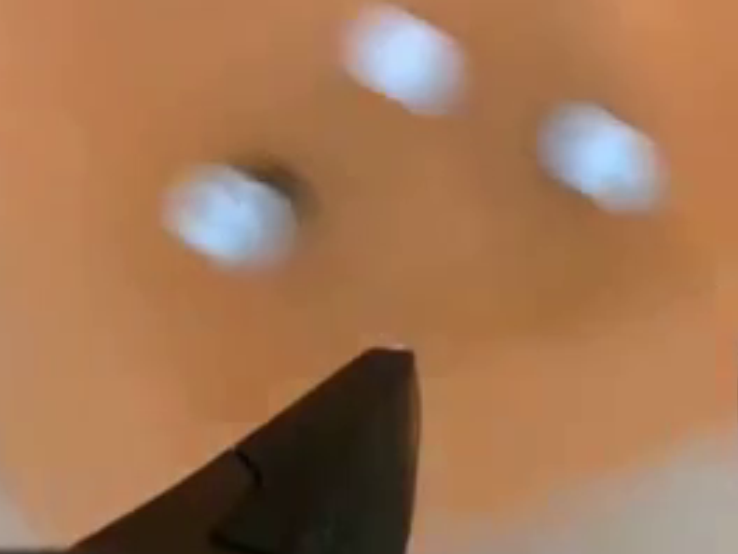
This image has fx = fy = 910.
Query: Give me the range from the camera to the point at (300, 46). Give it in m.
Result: 0.217 metres
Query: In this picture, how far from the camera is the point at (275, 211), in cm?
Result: 22.4 centimetres
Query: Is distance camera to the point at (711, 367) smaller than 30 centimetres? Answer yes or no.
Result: Yes
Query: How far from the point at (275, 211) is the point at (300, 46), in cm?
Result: 4.0 centimetres
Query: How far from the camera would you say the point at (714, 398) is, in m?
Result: 0.225 metres
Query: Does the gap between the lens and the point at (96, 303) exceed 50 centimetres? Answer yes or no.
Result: No
